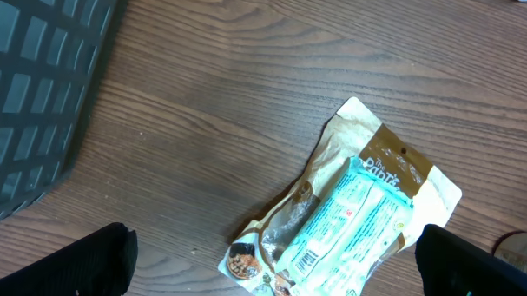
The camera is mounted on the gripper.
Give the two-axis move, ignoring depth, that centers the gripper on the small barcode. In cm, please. right 3.7 cm / down 13.9 cm
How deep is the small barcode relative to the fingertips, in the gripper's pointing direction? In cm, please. around 11.0 cm
